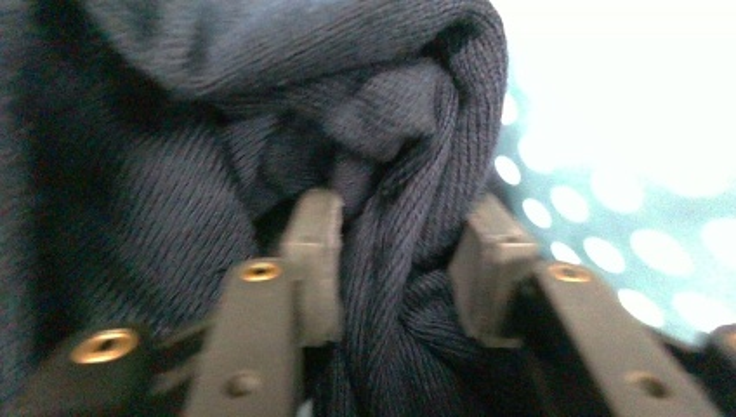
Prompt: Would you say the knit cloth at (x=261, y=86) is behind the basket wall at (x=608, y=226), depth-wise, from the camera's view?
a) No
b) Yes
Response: a

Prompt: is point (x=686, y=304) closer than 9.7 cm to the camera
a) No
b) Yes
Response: a

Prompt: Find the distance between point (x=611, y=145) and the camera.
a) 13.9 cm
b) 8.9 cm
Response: a

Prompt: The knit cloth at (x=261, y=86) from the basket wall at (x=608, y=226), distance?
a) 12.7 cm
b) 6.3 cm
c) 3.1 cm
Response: a

